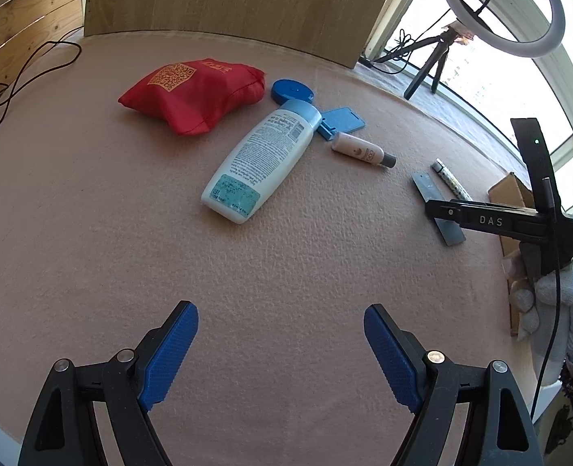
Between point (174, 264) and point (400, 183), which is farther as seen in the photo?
point (400, 183)

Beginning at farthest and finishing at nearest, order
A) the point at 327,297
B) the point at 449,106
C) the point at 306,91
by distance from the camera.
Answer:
the point at 449,106 → the point at 306,91 → the point at 327,297

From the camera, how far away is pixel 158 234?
0.158 metres

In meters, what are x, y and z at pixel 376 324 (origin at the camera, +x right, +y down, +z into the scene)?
(0.039, 0.039, 0.097)

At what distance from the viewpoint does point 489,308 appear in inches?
8.70

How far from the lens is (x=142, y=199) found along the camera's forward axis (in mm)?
164

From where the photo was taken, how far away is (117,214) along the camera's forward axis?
0.153 meters

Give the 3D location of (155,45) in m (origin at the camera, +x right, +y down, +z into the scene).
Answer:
(-0.200, -0.292, 0.265)

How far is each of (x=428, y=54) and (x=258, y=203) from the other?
2.011 ft

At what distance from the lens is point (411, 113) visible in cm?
35.4

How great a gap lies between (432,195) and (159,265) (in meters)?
0.290

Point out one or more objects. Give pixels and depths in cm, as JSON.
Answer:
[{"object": "white lotion bottle", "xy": [262, 162], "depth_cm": 17.7}]

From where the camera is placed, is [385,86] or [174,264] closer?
[174,264]

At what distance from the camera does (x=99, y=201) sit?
5.98 inches

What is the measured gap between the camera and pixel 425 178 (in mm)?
271

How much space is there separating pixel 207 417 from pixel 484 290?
0.318 metres

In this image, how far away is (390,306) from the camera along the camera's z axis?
0.184 m

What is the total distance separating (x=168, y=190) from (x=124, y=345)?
116 mm
